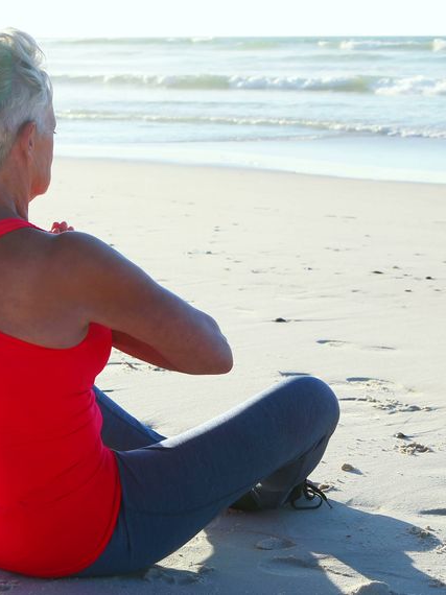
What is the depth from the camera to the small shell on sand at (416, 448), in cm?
334.8
